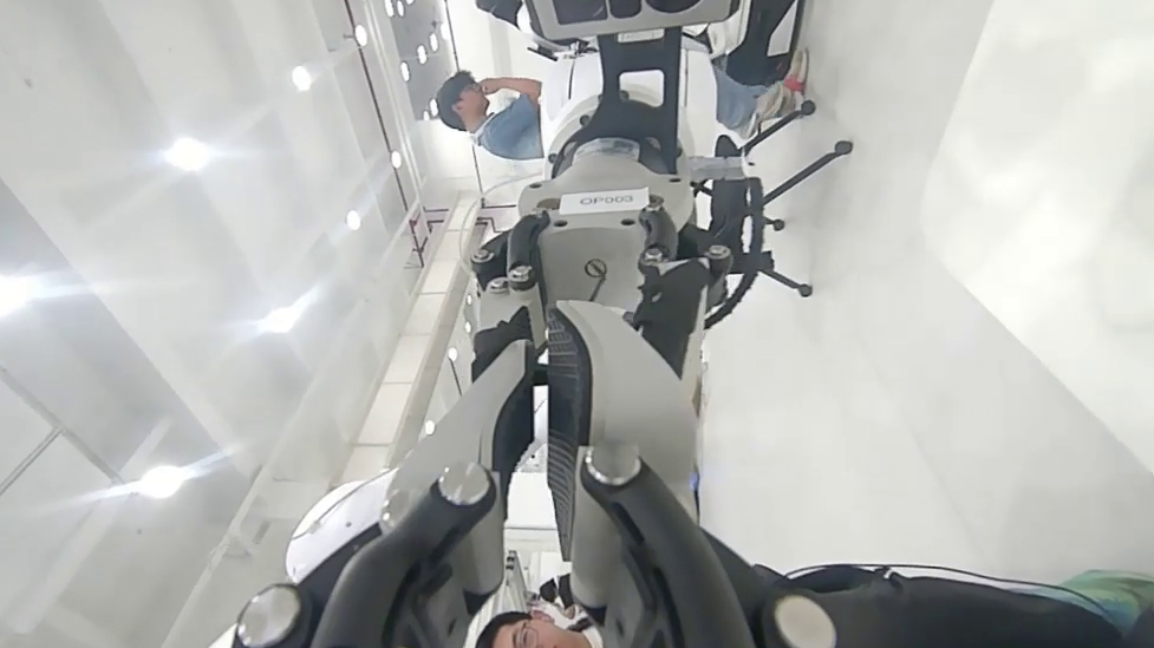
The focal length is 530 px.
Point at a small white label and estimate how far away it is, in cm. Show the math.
Position in the image: (578, 202)
Edges: (559, 205), (649, 198)
Size in the image = sqrt((649 - 559)^2 + (205 - 198)^2) = 90 px
Real size ≈ 3.6 cm
Distance from the camera = focal length * real size / size in the image = 530 * 3.6 / 90 = 21.2 cm
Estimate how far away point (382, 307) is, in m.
6.231
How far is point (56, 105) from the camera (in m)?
3.344
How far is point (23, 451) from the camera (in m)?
3.370
